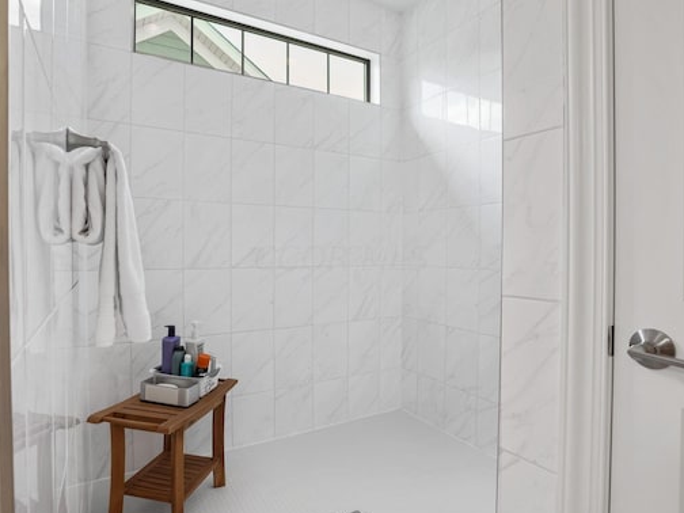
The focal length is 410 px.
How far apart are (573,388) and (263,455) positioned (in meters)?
1.85

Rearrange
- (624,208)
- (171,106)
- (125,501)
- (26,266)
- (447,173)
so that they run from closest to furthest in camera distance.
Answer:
(26,266) → (624,208) → (125,501) → (171,106) → (447,173)

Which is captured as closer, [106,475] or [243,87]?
[106,475]

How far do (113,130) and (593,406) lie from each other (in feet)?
7.39

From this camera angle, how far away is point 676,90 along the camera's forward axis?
2.61 feet

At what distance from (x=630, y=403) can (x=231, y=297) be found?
1.94 m

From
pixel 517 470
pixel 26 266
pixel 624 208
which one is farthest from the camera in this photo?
pixel 517 470

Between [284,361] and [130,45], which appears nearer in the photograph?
[130,45]

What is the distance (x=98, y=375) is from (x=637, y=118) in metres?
2.25

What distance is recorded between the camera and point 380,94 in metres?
2.90

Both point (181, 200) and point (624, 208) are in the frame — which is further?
point (181, 200)

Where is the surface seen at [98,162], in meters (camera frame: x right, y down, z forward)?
(-0.67, -0.26, 1.13)

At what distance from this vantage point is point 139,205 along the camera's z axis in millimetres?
2106

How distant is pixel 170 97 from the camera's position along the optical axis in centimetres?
218

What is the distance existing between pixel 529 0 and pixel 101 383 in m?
2.25

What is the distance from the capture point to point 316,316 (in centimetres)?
264

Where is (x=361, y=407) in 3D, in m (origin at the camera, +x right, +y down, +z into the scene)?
(0.13, 1.04, 2.82)

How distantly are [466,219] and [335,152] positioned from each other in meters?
0.93

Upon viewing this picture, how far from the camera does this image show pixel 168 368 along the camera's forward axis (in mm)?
1855

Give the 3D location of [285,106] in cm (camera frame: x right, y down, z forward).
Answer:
(-34, -91, 250)

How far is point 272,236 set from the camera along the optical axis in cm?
247

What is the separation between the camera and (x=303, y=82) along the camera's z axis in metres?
2.67

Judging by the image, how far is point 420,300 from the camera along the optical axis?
284 centimetres
